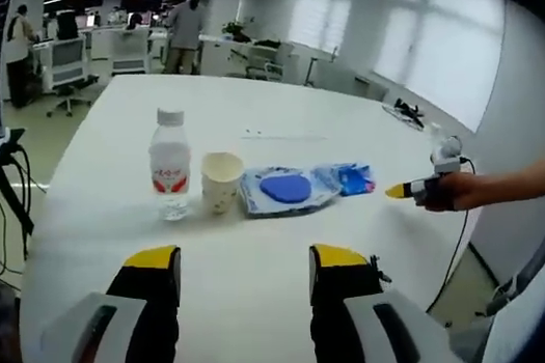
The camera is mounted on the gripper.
gripper opening for the paper cup seen at (220,180) (millimetres): 54
nearest pick (the blue-lidded wipes pack seen at (285,190), the white table seen at (248,318)): white table
longest side of the paper cup seen at (220,180) (millimetres): 103
range to the paper cup seen at (220,180) (millimetres): 307
